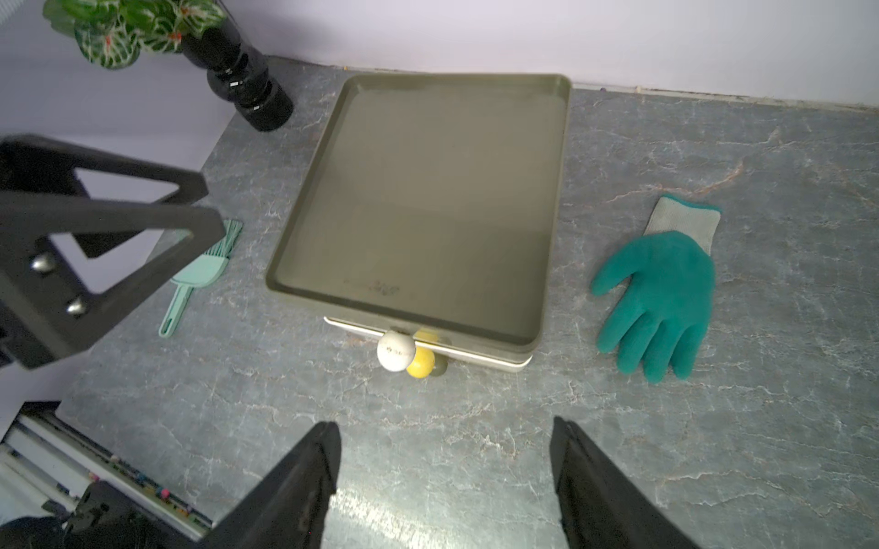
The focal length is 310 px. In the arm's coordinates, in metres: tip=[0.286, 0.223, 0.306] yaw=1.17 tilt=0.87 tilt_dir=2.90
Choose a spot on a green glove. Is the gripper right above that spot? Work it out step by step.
Green glove: pixel (658, 294)
Spot straight below the gripper: (489, 416)
Gap right in the picture: about 0.198 m
Gap up in the picture: about 0.122 m
Picture right, in the arm's axes = (cos(yaw), sin(yaw)) = (cos(1.17), sin(1.17)) = (0.390, 0.921)
Picture up, in the arm's axes = (-sin(yaw), cos(yaw)) = (-0.921, 0.390)
Move = gap right * picture right + gap up * picture up = 0.198 * (0.390, 0.921) + 0.122 * (-0.921, 0.390) = (-0.035, 0.230) m
Goal = tip + move = (0.286, 0.223) + (-0.035, 0.230) = (0.251, 0.453) m
Length of the move = sqrt((-0.035)^2 + 0.230^2) = 0.233 m
Lined up (within 0.02 m)? 0.233 >= 0.02, so no
